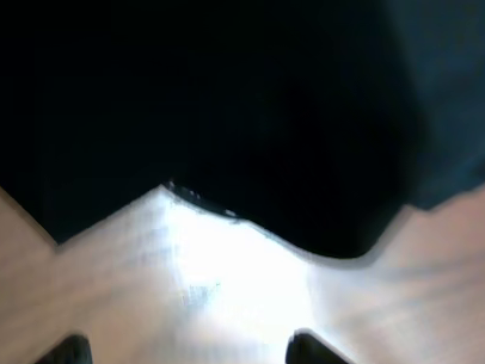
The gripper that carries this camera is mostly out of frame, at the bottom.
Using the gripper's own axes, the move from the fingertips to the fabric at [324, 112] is 4.6 cm to the right, 4.6 cm up and 6.3 cm forward.
